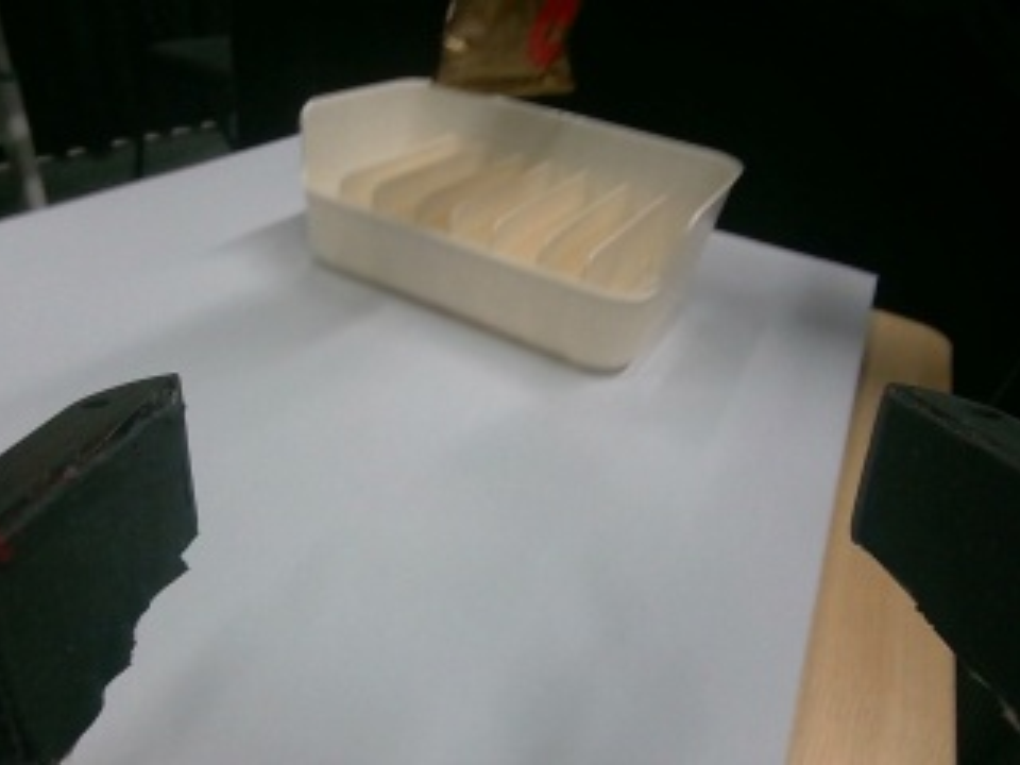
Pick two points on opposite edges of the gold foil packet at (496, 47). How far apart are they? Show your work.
Real size ~ 5.8 cm
Opposite edges: (444, 47), (565, 47)
Size in the image = 565 - 444 = 121 px
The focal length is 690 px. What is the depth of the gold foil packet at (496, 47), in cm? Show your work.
Depth = focal length * real size / size in the image = 690 * 5.8 / 121 = 33.1 cm
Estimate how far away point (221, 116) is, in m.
2.482
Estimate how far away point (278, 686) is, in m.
0.209
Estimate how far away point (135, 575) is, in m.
0.076
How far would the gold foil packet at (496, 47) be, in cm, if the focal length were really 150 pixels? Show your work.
Depth = focal length * real size / size in the image = 150 * 5.8 / 121 = 7.2 cm
